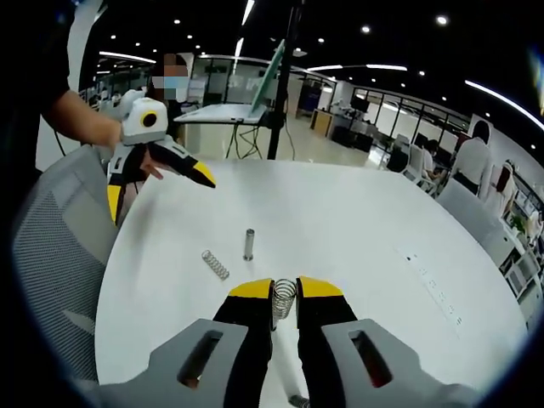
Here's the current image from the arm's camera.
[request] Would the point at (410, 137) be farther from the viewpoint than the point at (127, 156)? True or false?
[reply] true
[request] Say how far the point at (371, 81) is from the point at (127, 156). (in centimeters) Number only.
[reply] 690
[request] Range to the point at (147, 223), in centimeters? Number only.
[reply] 28
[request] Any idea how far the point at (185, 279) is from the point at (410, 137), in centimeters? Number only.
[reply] 626
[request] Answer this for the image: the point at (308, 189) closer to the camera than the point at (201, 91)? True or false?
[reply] true
